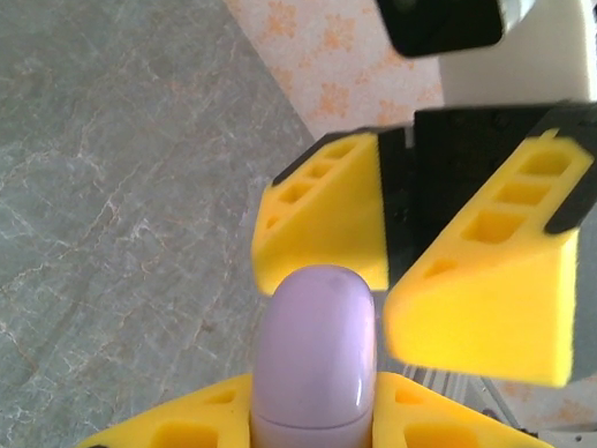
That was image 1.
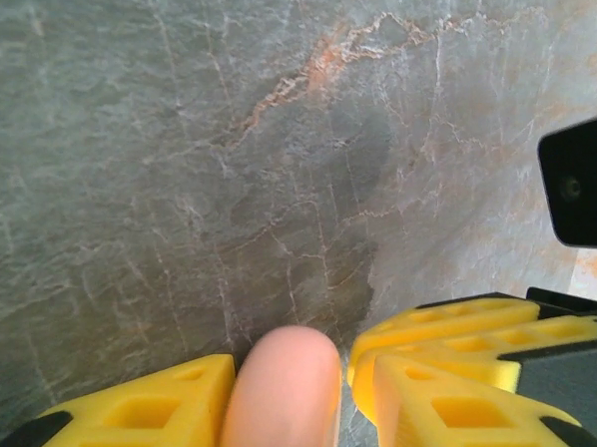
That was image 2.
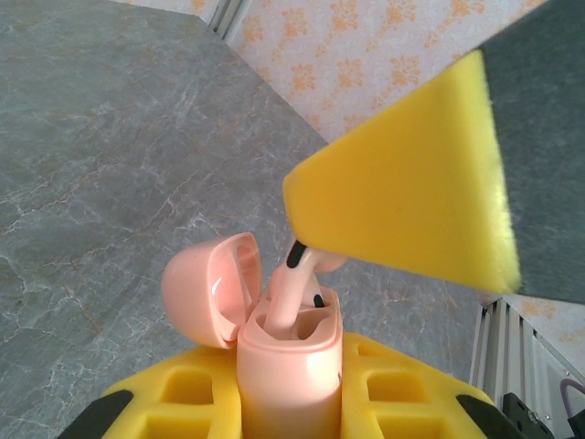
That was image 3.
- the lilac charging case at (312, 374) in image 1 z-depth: 7cm
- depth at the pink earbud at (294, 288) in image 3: 7cm
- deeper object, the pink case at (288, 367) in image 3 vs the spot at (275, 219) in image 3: the spot at (275, 219) in image 3
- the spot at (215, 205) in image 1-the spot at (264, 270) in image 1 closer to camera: the spot at (264, 270) in image 1
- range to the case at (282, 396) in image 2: 7cm
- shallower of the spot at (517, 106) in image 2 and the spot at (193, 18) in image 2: the spot at (193, 18) in image 2
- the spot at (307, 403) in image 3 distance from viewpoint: 6cm
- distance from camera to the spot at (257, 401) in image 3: 6cm
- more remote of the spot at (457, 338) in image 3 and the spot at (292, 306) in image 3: the spot at (457, 338) in image 3
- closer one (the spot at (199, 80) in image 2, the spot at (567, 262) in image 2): the spot at (199, 80) in image 2
